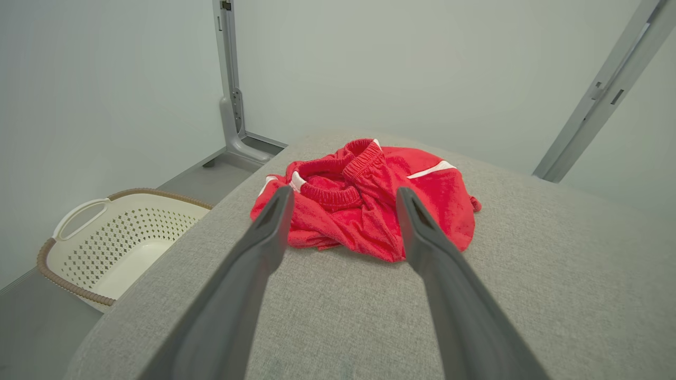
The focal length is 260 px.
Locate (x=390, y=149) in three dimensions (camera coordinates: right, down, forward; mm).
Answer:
(77, -48, 376)

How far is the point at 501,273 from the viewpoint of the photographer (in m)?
0.244

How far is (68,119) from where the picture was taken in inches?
17.74

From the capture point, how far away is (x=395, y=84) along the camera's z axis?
0.710 metres

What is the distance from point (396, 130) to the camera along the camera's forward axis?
0.772 metres

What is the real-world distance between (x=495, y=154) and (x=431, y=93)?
0.804ft

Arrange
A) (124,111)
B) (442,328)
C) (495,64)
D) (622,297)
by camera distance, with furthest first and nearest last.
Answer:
1. (495,64)
2. (124,111)
3. (622,297)
4. (442,328)

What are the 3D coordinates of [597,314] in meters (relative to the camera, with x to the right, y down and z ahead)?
(0.234, 0.120, 0.219)

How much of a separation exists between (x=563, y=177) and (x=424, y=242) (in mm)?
831

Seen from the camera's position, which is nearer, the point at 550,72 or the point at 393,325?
the point at 393,325

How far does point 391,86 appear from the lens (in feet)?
2.344

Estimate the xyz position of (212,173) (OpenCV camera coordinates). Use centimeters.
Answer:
(-43.2, -2.7, 88.5)

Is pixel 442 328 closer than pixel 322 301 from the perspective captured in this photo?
Yes

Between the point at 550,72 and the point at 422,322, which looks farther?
the point at 550,72

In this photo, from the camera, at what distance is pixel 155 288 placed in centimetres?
21.3

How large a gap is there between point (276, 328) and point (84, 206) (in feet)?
1.858

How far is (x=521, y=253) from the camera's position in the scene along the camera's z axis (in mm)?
267

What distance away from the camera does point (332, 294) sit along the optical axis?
21.5 cm

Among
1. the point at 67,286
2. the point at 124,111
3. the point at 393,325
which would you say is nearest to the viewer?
the point at 393,325

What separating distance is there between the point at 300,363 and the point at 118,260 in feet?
2.095

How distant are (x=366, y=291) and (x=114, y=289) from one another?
628 millimetres

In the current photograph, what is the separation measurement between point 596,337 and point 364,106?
688mm

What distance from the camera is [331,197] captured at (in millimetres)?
256
